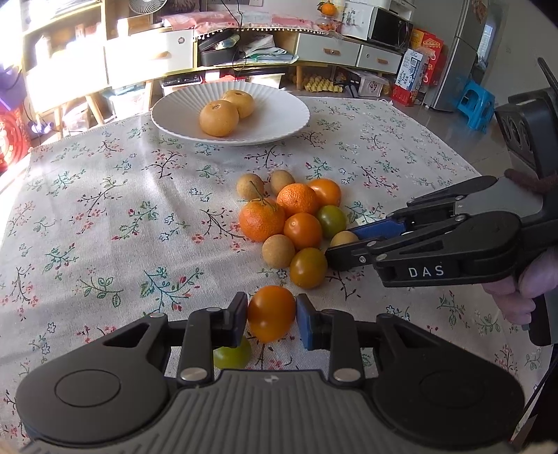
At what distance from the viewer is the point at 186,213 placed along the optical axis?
0.22 metres

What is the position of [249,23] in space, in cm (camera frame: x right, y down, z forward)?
(-9.8, -98.7, 88.6)

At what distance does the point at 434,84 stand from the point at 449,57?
0.31m

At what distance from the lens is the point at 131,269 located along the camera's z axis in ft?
0.59

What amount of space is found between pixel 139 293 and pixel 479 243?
0.696 feet

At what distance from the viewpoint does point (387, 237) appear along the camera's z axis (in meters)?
0.19

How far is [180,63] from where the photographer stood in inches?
35.21

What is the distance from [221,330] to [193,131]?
0.27 meters

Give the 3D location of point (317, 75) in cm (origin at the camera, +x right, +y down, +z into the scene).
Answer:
(28.2, -99.5, 134.0)

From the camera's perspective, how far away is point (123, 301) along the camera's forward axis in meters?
0.16

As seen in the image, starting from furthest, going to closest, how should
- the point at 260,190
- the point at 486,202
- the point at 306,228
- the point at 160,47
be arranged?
1. the point at 160,47
2. the point at 260,190
3. the point at 306,228
4. the point at 486,202

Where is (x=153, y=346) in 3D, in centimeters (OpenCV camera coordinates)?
(-3.8, 3.5, 7.3)

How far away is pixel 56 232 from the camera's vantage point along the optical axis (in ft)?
0.62

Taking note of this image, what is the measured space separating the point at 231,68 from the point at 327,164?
107.1 cm

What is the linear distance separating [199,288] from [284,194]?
106 millimetres

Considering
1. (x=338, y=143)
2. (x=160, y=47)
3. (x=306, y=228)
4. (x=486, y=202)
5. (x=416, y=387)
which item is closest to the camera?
(x=416, y=387)

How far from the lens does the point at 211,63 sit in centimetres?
96.1

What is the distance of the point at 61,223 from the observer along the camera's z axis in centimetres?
19.7

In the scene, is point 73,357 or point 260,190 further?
point 260,190

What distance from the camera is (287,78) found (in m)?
1.36

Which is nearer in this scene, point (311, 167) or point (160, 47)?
point (311, 167)

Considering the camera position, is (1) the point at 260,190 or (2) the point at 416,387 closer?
(2) the point at 416,387

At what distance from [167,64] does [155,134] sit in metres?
0.89
